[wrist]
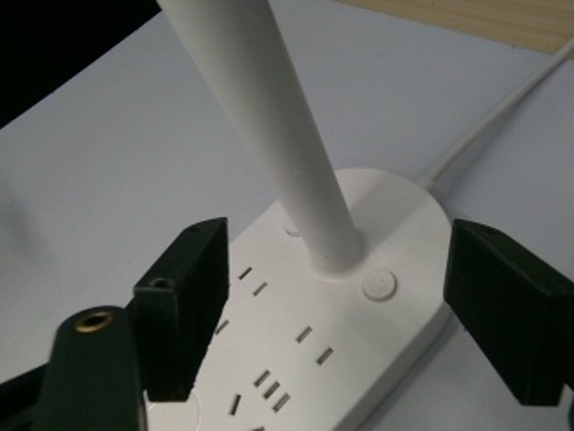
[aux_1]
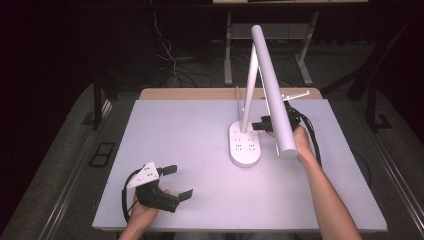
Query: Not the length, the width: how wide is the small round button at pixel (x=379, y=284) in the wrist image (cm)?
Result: 1.3cm
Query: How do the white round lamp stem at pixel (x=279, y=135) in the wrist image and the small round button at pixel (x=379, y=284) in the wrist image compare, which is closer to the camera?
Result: the white round lamp stem
